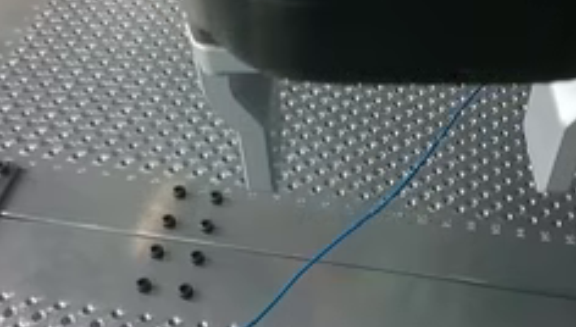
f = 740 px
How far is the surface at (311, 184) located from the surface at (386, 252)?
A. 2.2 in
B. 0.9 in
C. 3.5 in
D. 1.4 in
C
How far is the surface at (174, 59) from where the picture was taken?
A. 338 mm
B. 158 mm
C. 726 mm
C
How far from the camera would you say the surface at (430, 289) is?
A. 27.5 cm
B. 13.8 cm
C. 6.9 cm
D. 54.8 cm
D
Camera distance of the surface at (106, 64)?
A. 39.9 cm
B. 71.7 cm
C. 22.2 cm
B
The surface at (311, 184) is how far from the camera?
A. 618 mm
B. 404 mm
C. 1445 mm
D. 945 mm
A
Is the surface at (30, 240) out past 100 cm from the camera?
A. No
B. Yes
A
